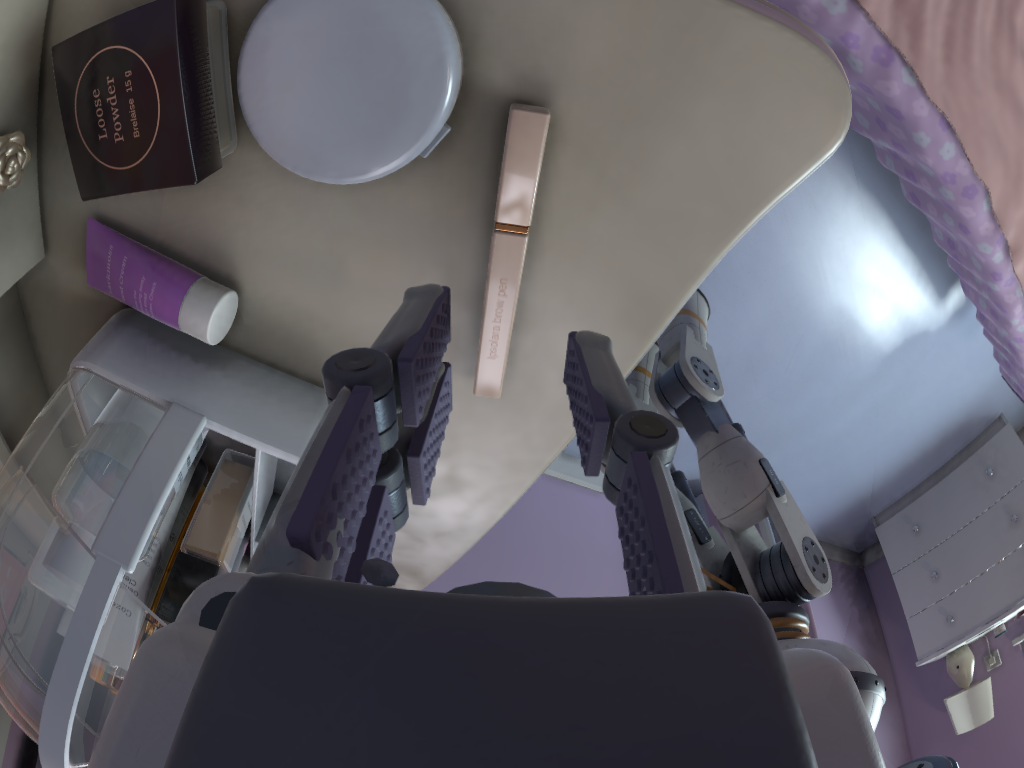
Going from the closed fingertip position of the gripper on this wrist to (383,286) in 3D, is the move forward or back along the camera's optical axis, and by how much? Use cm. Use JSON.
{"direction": "forward", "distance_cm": 6.1}

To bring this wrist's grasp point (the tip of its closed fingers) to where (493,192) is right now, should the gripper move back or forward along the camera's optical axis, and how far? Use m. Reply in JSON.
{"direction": "forward", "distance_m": 0.031}

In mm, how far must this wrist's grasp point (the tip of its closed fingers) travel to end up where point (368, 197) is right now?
96

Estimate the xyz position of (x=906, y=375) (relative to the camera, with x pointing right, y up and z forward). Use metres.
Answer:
(1.326, 0.029, 1.169)

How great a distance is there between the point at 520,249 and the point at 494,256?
1.0 cm

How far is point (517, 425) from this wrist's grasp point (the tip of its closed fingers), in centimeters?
12.1

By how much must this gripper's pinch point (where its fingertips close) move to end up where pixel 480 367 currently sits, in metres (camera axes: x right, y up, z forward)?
(-0.013, 0.007, 0.074)

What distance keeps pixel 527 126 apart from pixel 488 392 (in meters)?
0.12

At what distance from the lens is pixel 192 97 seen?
106 millimetres

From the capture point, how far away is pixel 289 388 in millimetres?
222

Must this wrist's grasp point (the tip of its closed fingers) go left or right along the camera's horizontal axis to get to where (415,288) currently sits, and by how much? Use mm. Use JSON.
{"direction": "left", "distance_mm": 27}

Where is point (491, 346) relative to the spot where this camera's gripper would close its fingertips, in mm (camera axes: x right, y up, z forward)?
(-7, 15, 65)

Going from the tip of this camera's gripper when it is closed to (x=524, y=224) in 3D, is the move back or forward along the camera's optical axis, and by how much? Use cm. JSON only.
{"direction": "forward", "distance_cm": 2.7}

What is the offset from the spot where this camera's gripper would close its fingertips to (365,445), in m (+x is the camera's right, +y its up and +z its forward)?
(-0.025, -0.012, -0.052)

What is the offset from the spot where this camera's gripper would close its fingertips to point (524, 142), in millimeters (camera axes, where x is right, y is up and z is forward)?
(5, 79, 6)

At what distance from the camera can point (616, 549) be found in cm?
130.2

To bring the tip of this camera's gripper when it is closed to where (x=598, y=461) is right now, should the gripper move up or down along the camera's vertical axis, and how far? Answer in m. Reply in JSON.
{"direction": "down", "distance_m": 0.019}

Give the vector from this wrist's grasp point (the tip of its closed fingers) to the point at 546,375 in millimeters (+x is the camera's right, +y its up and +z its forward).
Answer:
(18, 4, 93)

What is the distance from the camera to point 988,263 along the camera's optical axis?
0.48m
